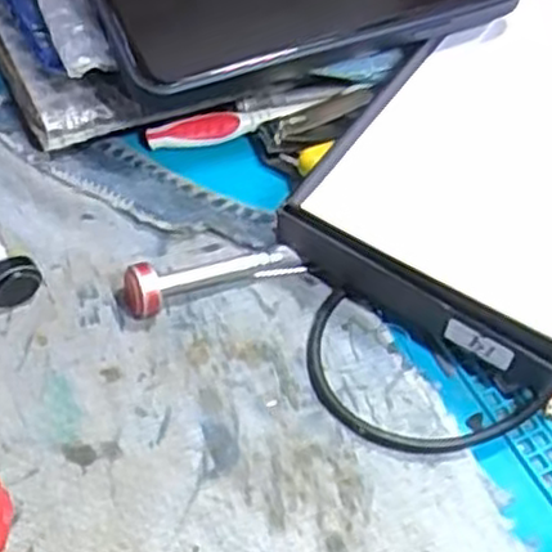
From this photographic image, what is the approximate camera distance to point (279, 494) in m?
0.26

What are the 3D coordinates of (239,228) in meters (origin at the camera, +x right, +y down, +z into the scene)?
(-0.013, -0.017, 0.316)

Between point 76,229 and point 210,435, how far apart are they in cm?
9.0

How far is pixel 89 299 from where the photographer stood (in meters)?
0.29

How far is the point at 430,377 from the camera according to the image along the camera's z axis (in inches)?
11.55

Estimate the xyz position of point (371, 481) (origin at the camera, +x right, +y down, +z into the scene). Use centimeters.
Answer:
(2.9, 6.2, 27.0)

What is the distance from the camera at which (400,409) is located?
283 millimetres

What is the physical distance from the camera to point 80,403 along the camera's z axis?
0.880 ft

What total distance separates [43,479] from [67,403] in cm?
2.5

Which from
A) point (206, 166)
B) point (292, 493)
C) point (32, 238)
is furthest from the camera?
point (206, 166)

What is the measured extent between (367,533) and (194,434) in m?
0.06

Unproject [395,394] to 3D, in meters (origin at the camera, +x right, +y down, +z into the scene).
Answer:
(0.038, 0.038, 0.286)

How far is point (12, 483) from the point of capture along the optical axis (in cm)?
25.0

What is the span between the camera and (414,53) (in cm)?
33.5

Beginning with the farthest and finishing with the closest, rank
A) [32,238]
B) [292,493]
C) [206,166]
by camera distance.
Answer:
[206,166], [32,238], [292,493]

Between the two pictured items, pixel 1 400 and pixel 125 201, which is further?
pixel 125 201

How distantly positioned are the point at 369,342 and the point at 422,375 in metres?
0.02

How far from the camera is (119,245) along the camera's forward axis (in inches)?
12.08

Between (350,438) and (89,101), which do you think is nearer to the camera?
(350,438)

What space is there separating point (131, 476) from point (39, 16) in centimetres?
18.2

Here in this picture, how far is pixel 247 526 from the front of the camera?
255 mm

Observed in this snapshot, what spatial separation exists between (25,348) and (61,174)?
0.07 m

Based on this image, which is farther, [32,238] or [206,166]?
[206,166]
